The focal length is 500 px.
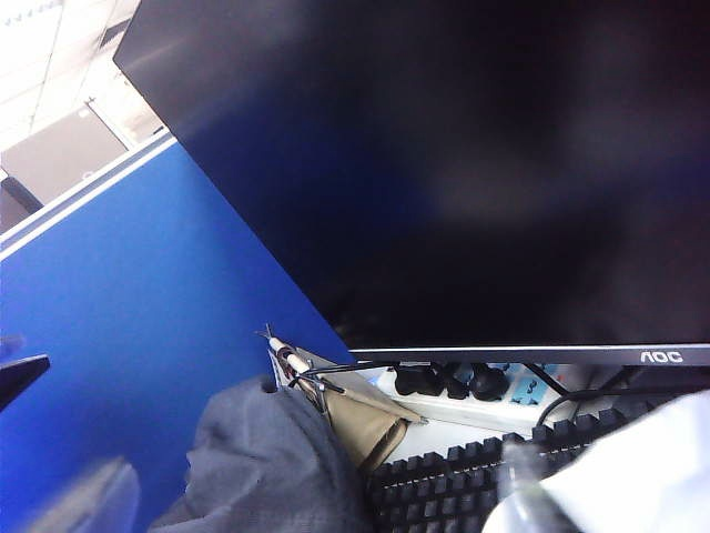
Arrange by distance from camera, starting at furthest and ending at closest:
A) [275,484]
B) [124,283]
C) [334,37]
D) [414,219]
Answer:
[124,283], [275,484], [414,219], [334,37]

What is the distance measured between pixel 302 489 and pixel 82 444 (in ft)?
0.918

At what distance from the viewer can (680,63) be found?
19.2 centimetres

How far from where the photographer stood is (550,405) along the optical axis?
463 mm

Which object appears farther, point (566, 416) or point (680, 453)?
point (566, 416)

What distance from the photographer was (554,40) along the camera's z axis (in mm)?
212

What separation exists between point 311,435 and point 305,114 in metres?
0.307

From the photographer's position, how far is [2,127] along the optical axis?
2.726m

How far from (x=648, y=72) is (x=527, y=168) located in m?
0.073

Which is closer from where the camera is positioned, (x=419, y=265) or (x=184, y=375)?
(x=419, y=265)

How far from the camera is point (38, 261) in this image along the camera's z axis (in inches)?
21.93

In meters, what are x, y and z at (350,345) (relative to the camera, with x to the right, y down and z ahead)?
(-0.012, 0.088, 0.550)

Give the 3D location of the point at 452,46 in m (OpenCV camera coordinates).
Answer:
(0.043, -0.104, 0.241)

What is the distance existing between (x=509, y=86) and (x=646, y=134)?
0.206ft

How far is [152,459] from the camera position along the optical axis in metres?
0.602

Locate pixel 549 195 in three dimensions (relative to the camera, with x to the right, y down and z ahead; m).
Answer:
(0.099, -0.036, 0.266)

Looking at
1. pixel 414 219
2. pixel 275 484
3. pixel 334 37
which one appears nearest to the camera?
pixel 334 37

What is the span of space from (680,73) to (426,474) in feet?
1.358

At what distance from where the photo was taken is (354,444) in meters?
0.563

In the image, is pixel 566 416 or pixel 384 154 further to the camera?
pixel 566 416

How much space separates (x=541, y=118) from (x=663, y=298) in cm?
12.0

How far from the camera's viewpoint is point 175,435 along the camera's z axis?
624mm

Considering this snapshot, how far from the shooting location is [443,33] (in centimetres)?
23.9
